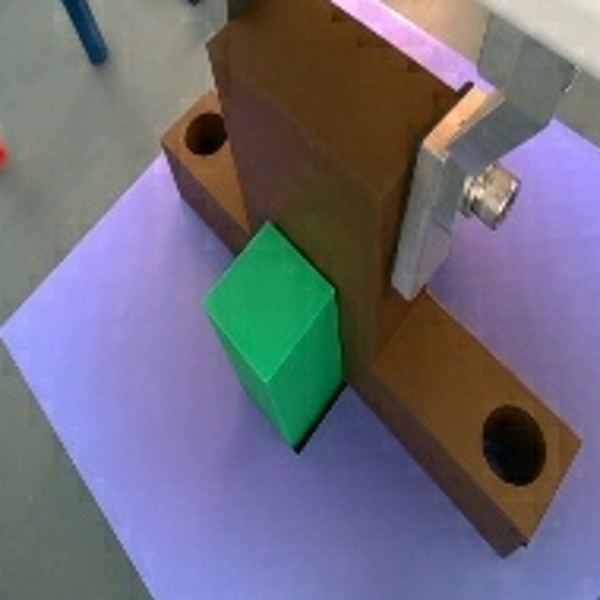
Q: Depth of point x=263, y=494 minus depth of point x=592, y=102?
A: -10.7 centimetres
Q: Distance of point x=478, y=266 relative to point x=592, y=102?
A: 15.4 centimetres
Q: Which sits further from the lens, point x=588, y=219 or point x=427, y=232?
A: point x=588, y=219
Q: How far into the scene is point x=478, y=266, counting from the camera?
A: 20.8 centimetres
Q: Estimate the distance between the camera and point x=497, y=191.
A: 11.0 centimetres
